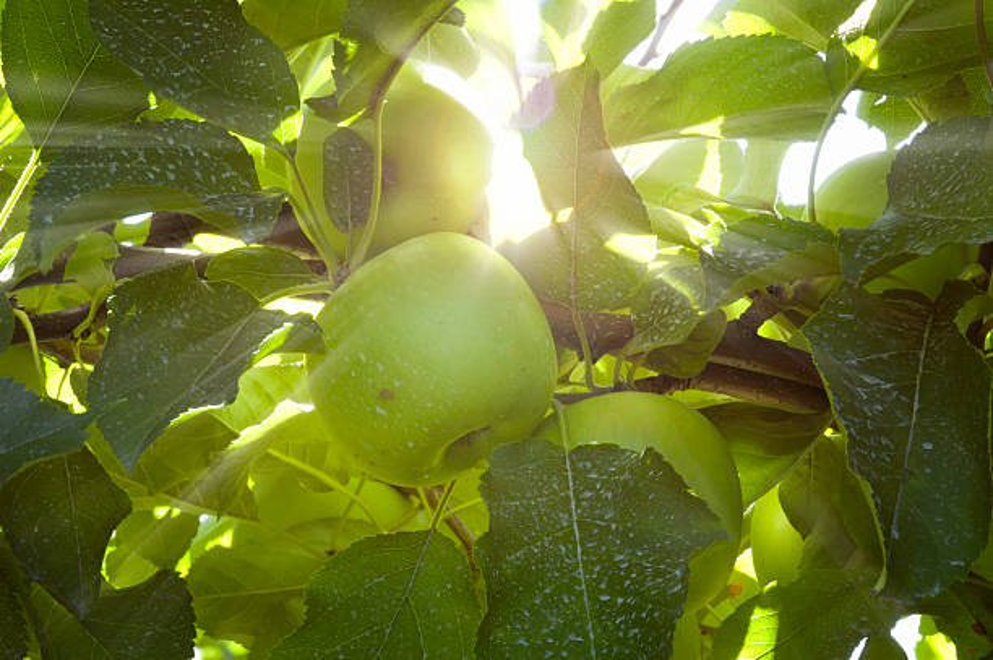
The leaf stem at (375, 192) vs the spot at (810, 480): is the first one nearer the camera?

yes

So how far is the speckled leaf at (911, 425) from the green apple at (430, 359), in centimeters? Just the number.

13.3

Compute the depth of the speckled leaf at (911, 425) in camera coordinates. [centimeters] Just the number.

35.9

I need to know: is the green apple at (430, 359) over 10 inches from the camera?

yes

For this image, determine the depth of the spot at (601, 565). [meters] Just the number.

0.351

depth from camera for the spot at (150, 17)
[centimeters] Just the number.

37.2

